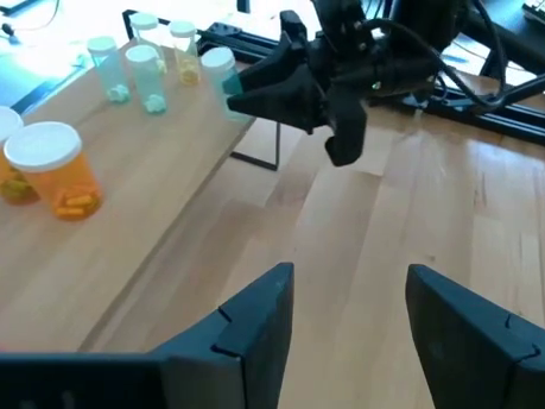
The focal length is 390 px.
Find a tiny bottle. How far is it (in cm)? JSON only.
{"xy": [101, 45], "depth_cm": 34.8}
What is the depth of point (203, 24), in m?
0.778
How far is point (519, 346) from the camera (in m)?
0.062
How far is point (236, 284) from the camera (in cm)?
45.3
